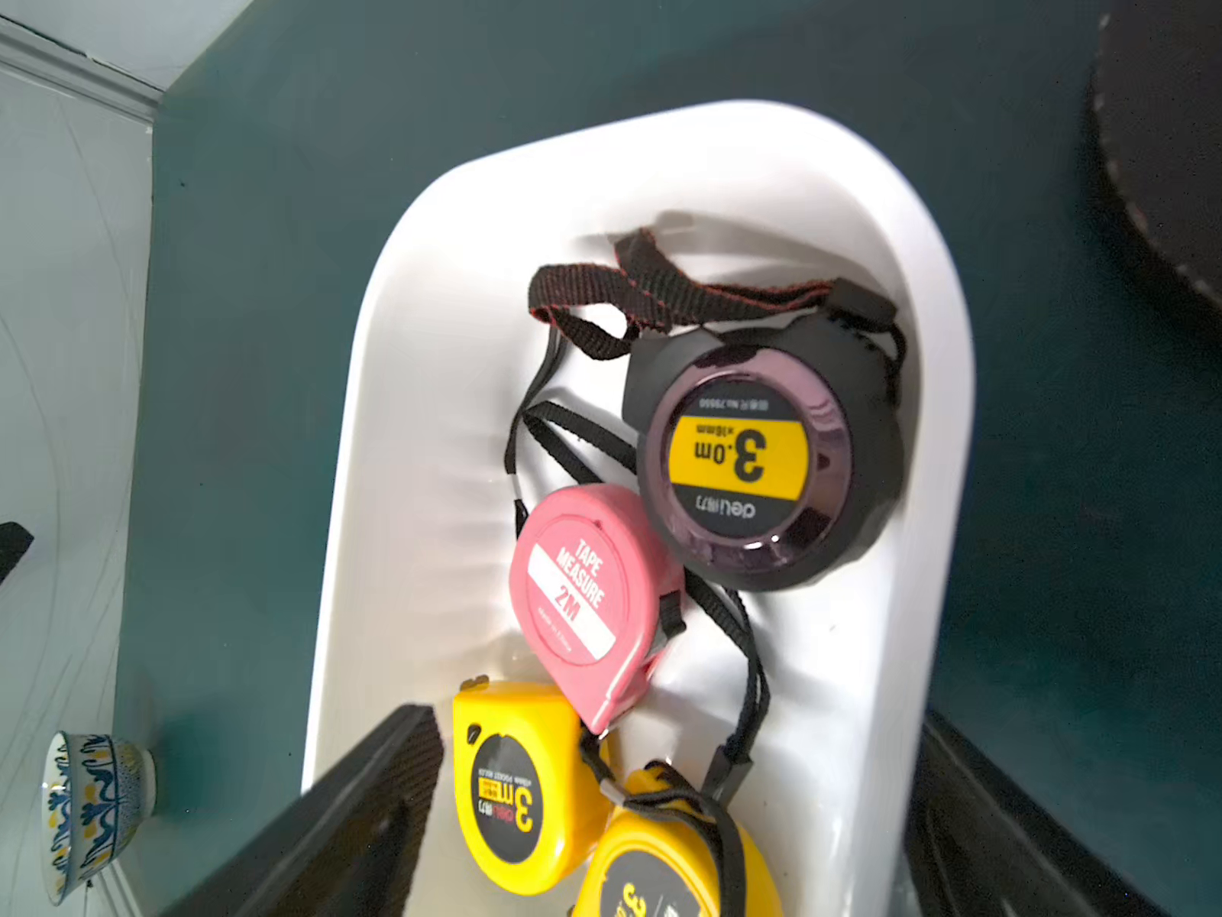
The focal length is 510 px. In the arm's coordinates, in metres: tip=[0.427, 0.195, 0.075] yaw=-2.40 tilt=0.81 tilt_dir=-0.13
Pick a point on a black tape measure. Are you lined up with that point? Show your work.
Black tape measure: pixel (758, 461)
Spot straight below the gripper: (784, 668)
Error right in the picture ≈ 0.010 m (measured in the arm's xy plane; from this camera angle, the point appears left of the landing spot)
Error up in the picture ≈ 0.051 m
Picture right, in the arm's axes = (cos(yaw), sin(yaw)) = (cos(-2.40), sin(-2.40)) = (-0.737, -0.675)
Picture up, in the arm's axes = (-sin(yaw), cos(yaw)) = (0.675, -0.737)
Move = error right × picture right + error up × picture up = 0.010 × (-0.737, -0.675) + 0.051 × (0.675, -0.737) = (0.027, -0.044) m
Target = tip + move = (0.427, 0.195) + (0.027, -0.044) = (0.454, 0.151) m
Distance to move = √(0.027² + (-0.044)²) = 0.052 m
Lined up (within 0.02 m)? 0.052 ≥ 0.02, so no
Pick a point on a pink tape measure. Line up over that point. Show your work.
Pink tape measure: pixel (583, 604)
Spot straight below the gripper: (784, 668)
Error right in the picture ≈ -0.050 m
Error up in the picture ≈ 0.015 m
Picture right, in the arm's axes = (cos(yaw), sin(yaw)) = (cos(-2.40), sin(-2.40)) = (-0.737, -0.675)
Picture up, in the arm's axes = (-sin(yaw), cos(yaw)) = (0.675, -0.737)
Move = error right × picture right + error up × picture up = -0.050 × (-0.737, -0.675) + 0.015 × (0.675, -0.737) = (0.047, 0.023) m
Target = tip + move = (0.427, 0.195) + (0.047, 0.023) = (0.474, 0.218) m
Distance to move = √(0.047² + 0.023²) = 0.052 m
Already lined up (within 0.02 m)? 0.052 ≥ 0.02, so no
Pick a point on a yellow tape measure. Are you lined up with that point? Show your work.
Yellow tape measure: pixel (520, 785)
Spot straight below the gripper: (784, 668)
Error right in the picture ≈ -0.074 m
Error up in the picture ≈ -0.038 m
Picture right, in the arm's axes = (cos(yaw), sin(yaw)) = (cos(-2.40), sin(-2.40)) = (-0.737, -0.675)
Picture up, in the arm's axes = (-sin(yaw), cos(yaw)) = (0.675, -0.737)
Move = error right × picture right + error up × picture up = -0.074 × (-0.737, -0.675) + (-0.038) × (0.675, -0.737) = (0.029, 0.078) m
Target = tip + move = (0.427, 0.195) + (0.029, 0.078) = (0.456, 0.273) m
Distance to move = √(0.029² + 0.078²) = 0.083 m
Lined up (within 0.02 m)? 0.083 ≥ 0.02, so no
